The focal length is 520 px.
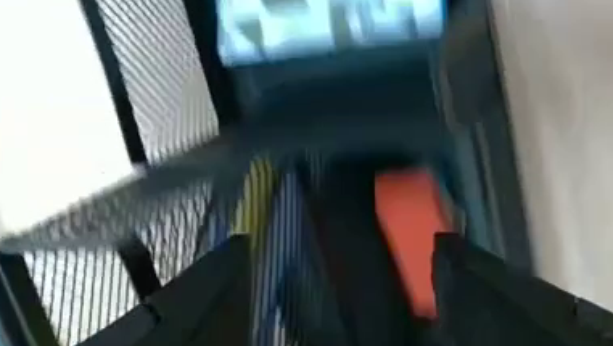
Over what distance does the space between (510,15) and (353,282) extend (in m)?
0.091

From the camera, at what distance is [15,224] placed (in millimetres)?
335

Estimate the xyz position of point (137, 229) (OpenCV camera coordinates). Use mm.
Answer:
(-35, 12, 108)

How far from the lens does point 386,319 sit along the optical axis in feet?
0.589

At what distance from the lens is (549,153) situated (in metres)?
0.148

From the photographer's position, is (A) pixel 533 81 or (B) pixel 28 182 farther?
(B) pixel 28 182

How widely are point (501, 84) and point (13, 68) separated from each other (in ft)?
0.822

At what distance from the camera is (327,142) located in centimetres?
13.9

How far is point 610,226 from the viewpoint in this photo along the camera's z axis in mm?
146

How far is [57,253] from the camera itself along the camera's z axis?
0.367 feet

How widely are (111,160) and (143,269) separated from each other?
0.166 metres

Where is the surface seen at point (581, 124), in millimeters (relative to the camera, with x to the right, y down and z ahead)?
(74, -13, 141)

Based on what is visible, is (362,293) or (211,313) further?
(362,293)

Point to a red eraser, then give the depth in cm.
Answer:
(409, 238), 17.1 cm

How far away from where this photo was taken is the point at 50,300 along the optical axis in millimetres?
127

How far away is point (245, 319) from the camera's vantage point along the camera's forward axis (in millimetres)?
95

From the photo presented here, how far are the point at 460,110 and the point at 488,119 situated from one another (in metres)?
0.031

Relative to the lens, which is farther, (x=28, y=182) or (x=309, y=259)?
(x=28, y=182)

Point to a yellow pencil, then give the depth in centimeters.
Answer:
(251, 193), 14.9 centimeters
